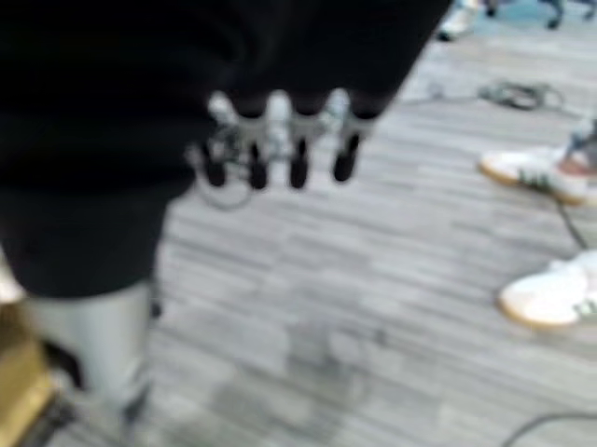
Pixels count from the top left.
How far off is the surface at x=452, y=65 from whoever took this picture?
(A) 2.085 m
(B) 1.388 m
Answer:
B
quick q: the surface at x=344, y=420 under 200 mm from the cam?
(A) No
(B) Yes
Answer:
A
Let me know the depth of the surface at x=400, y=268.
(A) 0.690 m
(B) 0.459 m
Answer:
A
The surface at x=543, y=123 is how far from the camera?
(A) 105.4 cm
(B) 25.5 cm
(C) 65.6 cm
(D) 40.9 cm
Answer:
A
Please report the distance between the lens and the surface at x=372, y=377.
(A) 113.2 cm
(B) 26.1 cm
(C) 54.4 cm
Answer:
C
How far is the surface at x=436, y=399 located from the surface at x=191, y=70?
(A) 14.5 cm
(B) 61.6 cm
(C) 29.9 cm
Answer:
B
